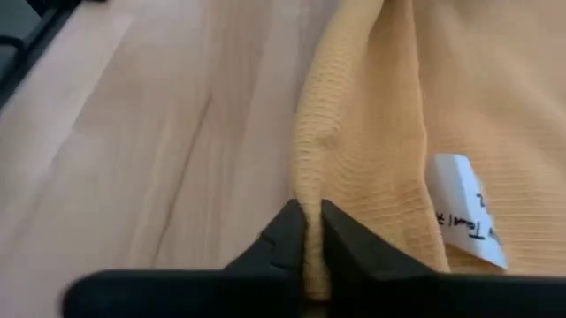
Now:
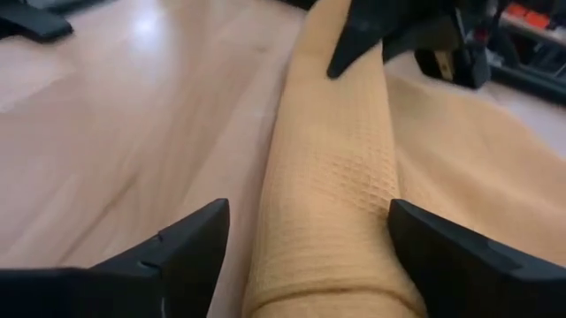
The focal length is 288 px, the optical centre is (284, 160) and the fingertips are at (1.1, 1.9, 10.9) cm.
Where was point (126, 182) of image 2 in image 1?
[206, 100]
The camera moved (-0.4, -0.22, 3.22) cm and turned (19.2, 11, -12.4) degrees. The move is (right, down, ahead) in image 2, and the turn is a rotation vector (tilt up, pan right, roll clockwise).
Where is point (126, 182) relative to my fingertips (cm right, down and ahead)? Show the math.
In image 1: (206, 100)
Lens distortion: small
With the camera's turn undone = (206, 100) rotated by (-19.2, -11, 12.4) degrees = (150, 174)
Shift in x = 150 - 126 = 24 px
Pixels from centre = 150 - 284 = -134 px
Depth = (focal length * move right - pixels from centre * move ahead) / shift = (288 * (-0.4) - (-134) * 3.22) / 24 = (-115.2 - (-431.48)) / 24 = 316.28 / 24 = 13.2 cm
Right of the camera = (x - centre x) * depth / focal length = (126 - 284) * 13.2 / 288 = -7.2 cm
Down from the camera = (y - centre y) * depth / focal length = (182 - 160) * 13.2 / 288 = 1.0 cm
Offset = (right, down, depth) - fingertips = (-7.2, 1.0, 13.2) - (1.1, 1.9, 10.9) = (-8.3, -0.9, 2.3) cm
Is that point where the fingertips would close? no
